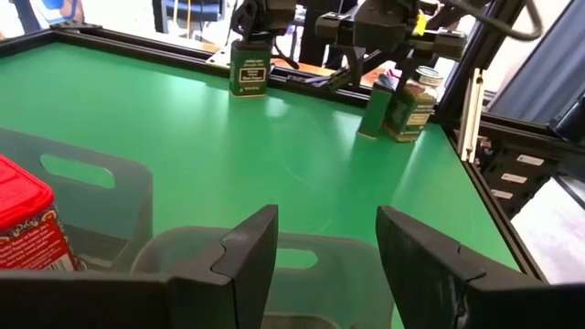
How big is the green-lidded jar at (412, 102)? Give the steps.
True span ~ 10.9 cm
Edges: (394, 139), (430, 68)
Apparent span = sqrt((430 - 394)**2 + (139 - 68)**2) = 80 px
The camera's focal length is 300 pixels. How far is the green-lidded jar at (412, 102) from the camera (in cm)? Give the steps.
Distance = focal length * true span / apparent span = 300 * 10.9 / 80 = 40.9 cm
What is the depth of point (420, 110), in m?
0.418
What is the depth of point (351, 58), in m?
0.410
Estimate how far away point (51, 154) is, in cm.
20.2
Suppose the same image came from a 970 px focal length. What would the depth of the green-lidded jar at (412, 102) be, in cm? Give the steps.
Distance = focal length * true span / apparent span = 970 * 10.9 / 80 = 132.2 cm
